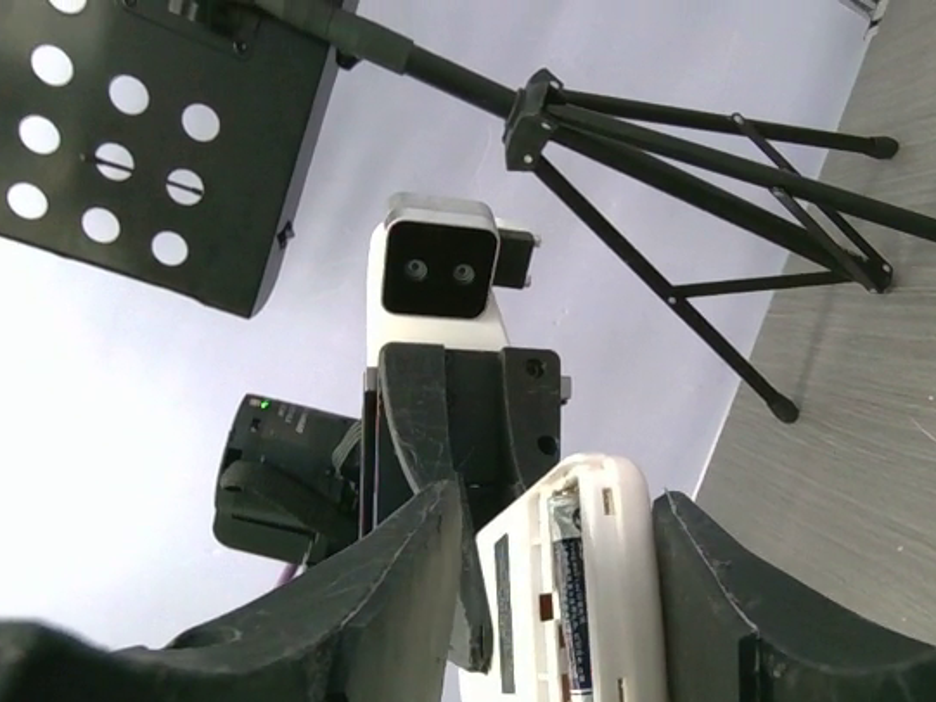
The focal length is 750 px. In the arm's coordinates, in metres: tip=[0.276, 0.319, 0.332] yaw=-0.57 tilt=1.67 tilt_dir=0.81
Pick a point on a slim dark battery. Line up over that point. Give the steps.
Slim dark battery: pixel (563, 509)
Going straight down, the gripper lands at: (554, 501)
Gap right in the image ≈ 0.006 m
Gap up in the image ≈ -0.008 m
Image right, in the arm's axes = (cos(yaw), sin(yaw)) = (cos(-0.57), sin(-0.57)) = (0.842, -0.540)
Image up, in the arm's axes = (-sin(yaw), cos(yaw)) = (0.540, 0.842)
Move = gap right × image right + gap up × image up = 0.006 × (0.842, -0.540) + (-0.008) × (0.540, 0.842) = (0.001, -0.010) m
Target = tip + move = (0.276, 0.319) + (0.001, -0.010) = (0.277, 0.309) m
Distance to move = √(0.001² + (-0.010)²) = 0.010 m
Lined up to begin with (within 0.02 m)? 0.010 < 0.02, so yes
